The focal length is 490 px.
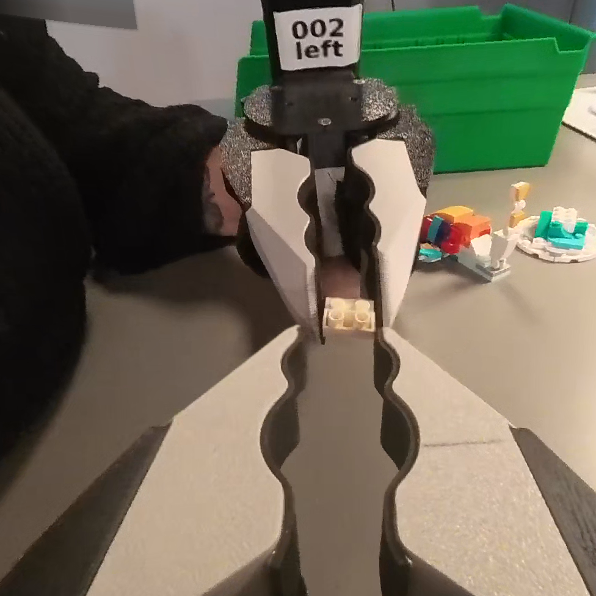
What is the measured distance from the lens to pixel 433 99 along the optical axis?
0.42m

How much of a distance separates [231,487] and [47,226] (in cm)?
22.7

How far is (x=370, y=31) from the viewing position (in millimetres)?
582

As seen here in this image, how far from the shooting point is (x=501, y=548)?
0.06 metres

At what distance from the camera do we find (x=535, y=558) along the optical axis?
6.2 cm

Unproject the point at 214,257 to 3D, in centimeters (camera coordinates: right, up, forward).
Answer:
(-5.7, 2.3, 37.1)

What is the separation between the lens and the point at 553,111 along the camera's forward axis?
0.43 metres

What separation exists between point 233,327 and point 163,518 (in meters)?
0.23

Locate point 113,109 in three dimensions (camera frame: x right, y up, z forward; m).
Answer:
(-0.122, 0.121, 0.376)

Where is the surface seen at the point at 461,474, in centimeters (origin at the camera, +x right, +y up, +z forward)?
(2.8, -3.1, 7.8)

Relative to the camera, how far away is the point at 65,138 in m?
0.36

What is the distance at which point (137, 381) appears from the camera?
0.869ft

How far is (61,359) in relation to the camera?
270 millimetres

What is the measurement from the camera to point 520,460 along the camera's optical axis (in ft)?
0.26
